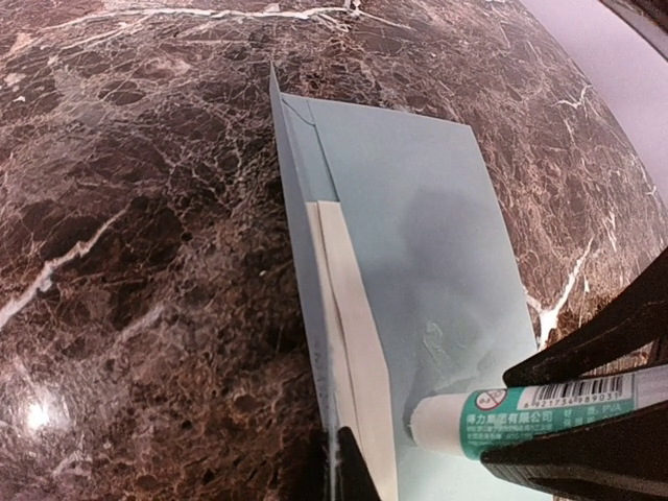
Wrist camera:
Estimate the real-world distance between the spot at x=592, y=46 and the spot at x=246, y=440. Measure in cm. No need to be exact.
approximately 65 centimeters
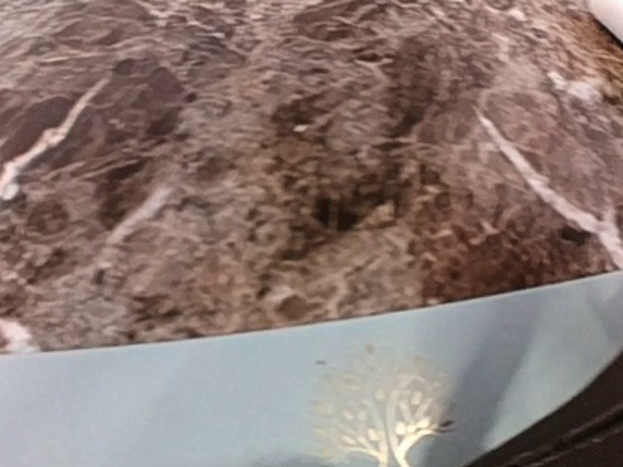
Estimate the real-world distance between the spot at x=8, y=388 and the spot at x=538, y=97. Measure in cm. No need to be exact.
approximately 15 centimeters
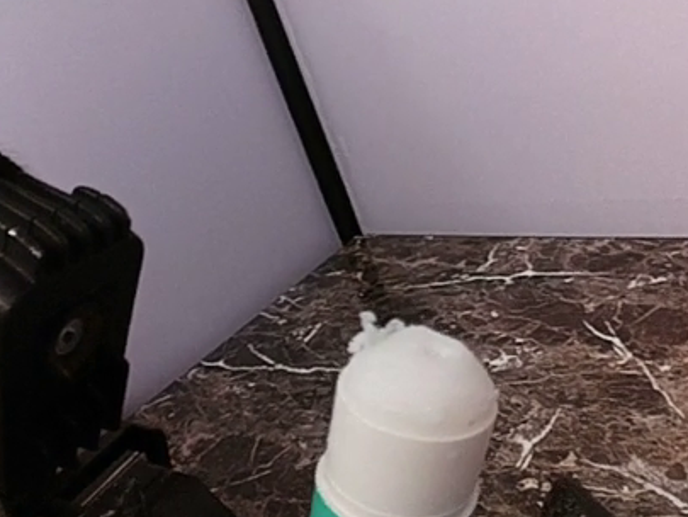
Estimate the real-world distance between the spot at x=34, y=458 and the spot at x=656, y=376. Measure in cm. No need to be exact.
approximately 48 centimeters
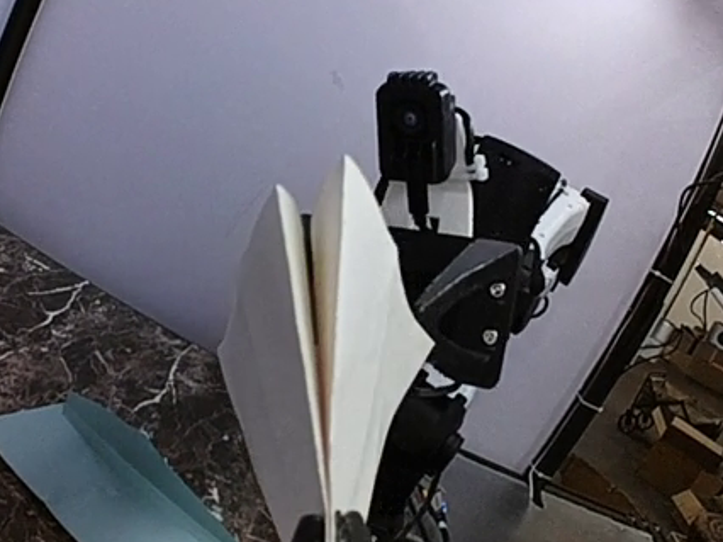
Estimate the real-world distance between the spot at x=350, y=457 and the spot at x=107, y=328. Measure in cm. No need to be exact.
approximately 65 centimeters
